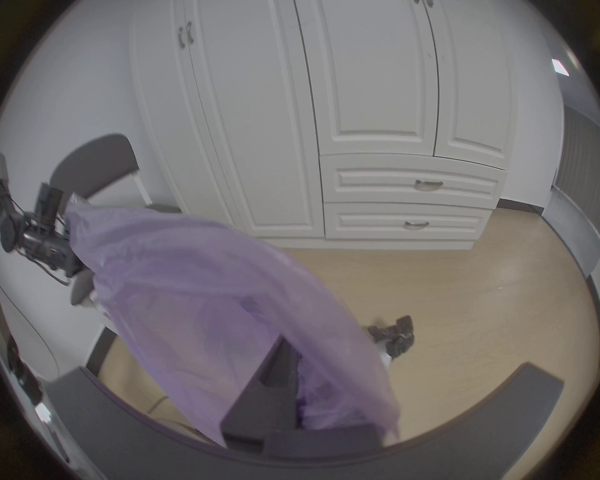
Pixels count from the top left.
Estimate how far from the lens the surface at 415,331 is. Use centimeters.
42.4 cm

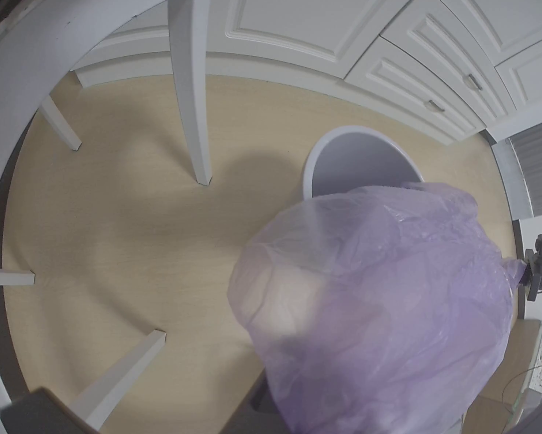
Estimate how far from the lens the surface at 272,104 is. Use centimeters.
51.3 cm

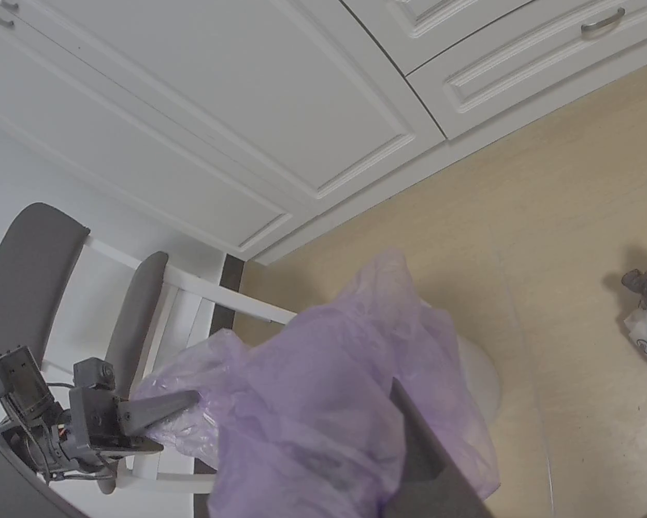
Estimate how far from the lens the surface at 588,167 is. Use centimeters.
32.6 cm

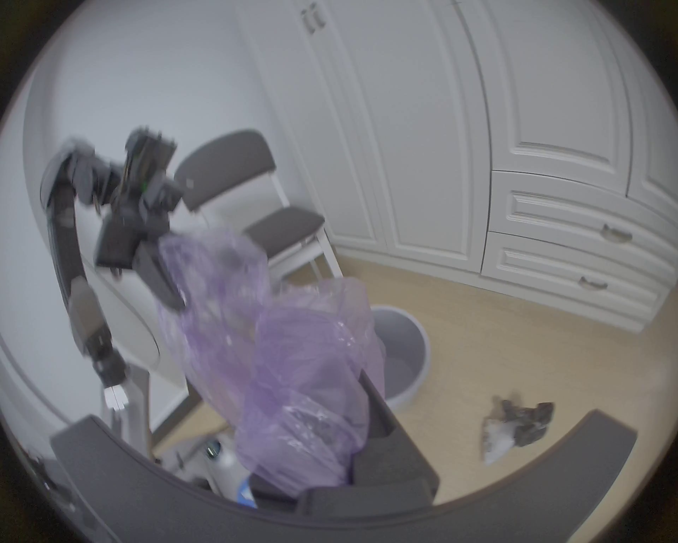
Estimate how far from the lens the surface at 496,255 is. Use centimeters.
47.6 cm

